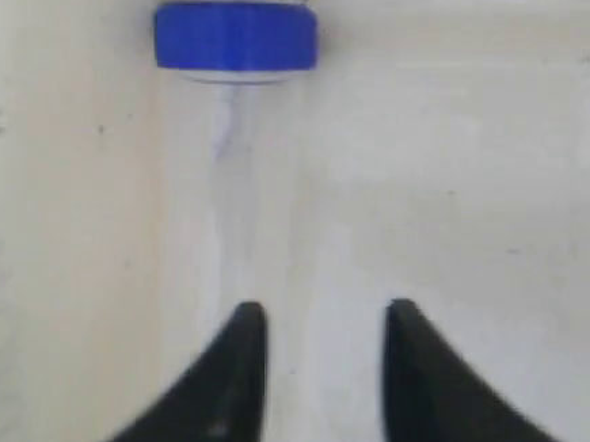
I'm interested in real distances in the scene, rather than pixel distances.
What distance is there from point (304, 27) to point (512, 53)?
42mm

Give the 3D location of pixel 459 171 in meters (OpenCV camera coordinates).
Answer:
(0.035, -0.010, 0.140)

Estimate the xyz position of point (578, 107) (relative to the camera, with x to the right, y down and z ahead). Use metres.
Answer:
(0.056, -0.022, 0.129)

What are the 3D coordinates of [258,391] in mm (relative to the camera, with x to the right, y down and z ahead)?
(-6, 26, 107)

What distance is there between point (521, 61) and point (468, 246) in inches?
1.58

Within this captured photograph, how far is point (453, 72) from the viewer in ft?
0.443

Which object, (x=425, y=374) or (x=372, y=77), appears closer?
(x=425, y=374)

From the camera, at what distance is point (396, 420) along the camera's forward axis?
107 millimetres

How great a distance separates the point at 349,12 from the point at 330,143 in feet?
0.093

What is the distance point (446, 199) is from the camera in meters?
0.142

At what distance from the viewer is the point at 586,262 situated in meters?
0.135

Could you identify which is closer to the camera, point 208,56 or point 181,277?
point 208,56

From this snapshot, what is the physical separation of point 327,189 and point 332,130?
0.013m

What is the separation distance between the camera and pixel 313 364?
0.526ft

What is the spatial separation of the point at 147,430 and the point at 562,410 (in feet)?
0.325

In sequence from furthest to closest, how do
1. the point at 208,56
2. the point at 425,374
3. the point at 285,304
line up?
the point at 285,304 → the point at 208,56 → the point at 425,374

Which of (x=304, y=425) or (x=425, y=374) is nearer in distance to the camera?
(x=425, y=374)

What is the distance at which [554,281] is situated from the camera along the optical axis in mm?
138

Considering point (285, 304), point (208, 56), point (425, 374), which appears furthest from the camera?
point (285, 304)

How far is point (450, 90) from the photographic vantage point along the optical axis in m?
0.136

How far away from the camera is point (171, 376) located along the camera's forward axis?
0.565 feet

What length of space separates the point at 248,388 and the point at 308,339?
0.063 m

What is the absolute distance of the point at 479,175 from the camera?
13.8 centimetres
